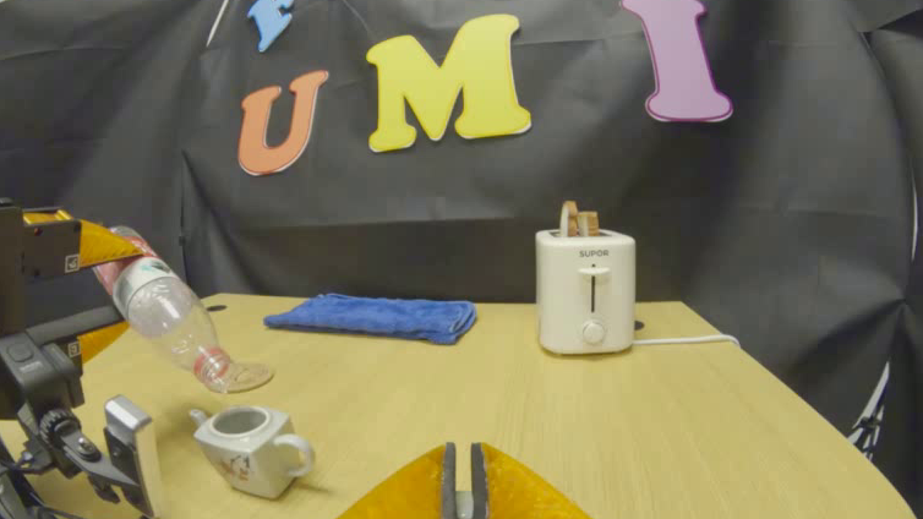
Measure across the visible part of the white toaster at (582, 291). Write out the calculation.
Physical size ~ 12.4 cm
Opposite edges: (536, 291), (634, 291)
Apparent size = 634 - 536 = 98 px
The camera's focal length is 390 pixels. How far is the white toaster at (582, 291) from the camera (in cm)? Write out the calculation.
Distance = focal length * physical size / apparent size = 390 * 12.4 / 98 = 49.3 cm
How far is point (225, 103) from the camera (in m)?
0.966
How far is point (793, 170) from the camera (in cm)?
47.3
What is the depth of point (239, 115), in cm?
95.4
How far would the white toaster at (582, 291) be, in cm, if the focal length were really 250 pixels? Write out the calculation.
Distance = focal length * physical size / apparent size = 250 * 12.4 / 98 = 31.6 cm
